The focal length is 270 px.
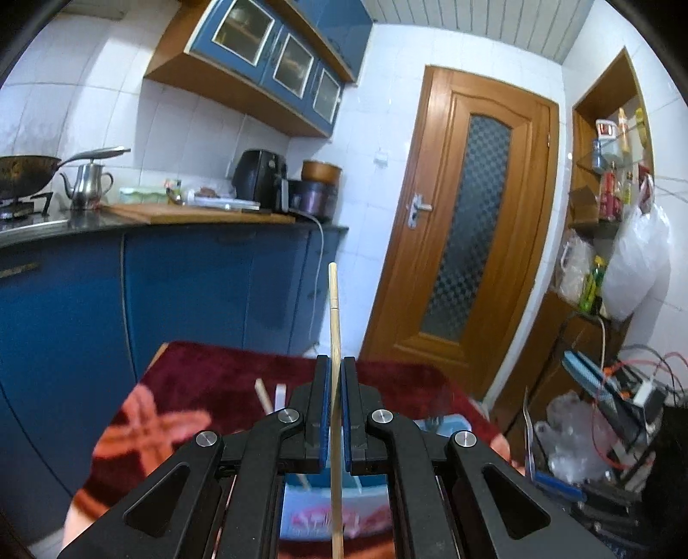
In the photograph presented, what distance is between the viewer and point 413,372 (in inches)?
20.19

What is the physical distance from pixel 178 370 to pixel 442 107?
1.57 metres

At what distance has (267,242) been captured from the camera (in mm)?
906

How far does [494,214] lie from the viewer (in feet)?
3.87

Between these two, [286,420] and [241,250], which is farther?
[241,250]

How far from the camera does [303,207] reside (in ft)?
4.30

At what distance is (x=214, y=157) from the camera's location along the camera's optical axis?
105.6cm

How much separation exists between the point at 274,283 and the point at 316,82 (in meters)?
1.06

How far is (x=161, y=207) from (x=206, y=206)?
198mm

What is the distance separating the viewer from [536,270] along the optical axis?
1.16 metres

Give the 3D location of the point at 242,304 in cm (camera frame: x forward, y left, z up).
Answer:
(88.5, 33.5, -3.4)

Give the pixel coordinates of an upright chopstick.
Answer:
(333, 326)

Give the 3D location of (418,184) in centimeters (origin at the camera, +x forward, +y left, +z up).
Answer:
(124.0, -41.2, 56.3)

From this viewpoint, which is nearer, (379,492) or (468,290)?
(379,492)

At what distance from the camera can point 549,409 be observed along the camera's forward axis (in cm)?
48.7

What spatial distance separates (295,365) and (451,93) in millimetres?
1536

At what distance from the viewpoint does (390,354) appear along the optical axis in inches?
59.04

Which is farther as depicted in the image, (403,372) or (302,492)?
(403,372)
